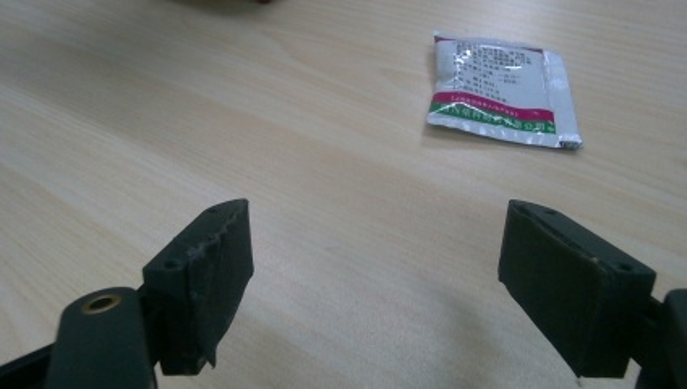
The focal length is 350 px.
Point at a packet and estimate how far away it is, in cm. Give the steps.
Pixel: (501, 99)
Edge pixels: (437, 82), (570, 99)
Size in the image = √((570 - 437)² + (99 - 82)²) = 134 px
Actual size ≈ 6.7 cm
Distance from the camera = focal length × actual size / size in the image = 350 × 6.7 / 134 = 17.5 cm
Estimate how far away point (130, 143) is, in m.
0.167
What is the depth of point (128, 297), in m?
0.061
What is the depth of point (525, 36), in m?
0.219
